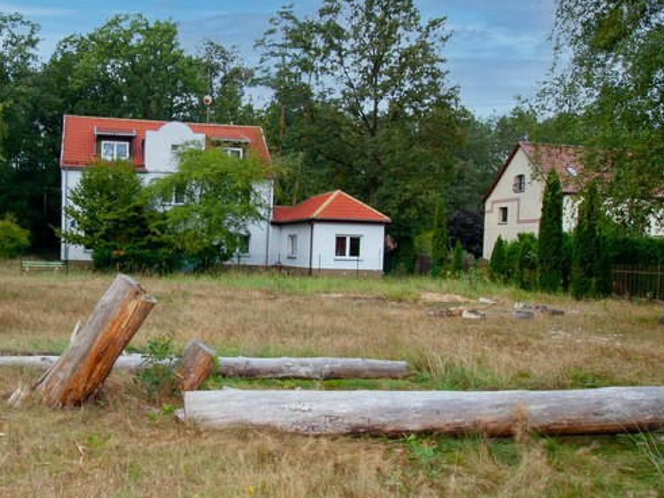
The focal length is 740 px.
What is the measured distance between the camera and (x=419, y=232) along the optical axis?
43.6 meters

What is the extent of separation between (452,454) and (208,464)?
1.99 meters

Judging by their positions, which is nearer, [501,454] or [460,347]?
[501,454]

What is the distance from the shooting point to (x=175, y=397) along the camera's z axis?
22.6 feet

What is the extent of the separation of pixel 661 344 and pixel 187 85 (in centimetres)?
3933

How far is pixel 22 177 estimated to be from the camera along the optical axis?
42.7 meters

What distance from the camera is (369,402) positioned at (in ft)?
20.7

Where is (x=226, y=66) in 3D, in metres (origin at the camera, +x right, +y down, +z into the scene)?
(-7.71, -13.08, 52.99)

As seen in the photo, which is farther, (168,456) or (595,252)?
(595,252)

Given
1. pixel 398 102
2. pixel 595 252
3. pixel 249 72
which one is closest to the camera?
pixel 595 252

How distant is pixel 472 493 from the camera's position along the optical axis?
5141mm

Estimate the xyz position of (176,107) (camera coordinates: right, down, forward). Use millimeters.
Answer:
(-10259, -9283, 47650)

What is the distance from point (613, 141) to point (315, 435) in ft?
38.4

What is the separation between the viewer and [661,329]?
1563cm

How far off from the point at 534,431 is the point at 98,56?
42.8m

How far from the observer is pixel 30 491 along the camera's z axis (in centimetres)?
446

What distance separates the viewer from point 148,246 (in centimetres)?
3040

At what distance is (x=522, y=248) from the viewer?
1155 inches

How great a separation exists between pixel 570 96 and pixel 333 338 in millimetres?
8464

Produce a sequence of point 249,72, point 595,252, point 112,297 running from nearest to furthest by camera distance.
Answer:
point 112,297 → point 595,252 → point 249,72

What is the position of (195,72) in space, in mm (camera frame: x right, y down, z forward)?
(-8811, -11288, 46730)

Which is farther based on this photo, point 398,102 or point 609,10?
point 398,102

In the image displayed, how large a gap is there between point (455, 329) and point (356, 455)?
27.8ft
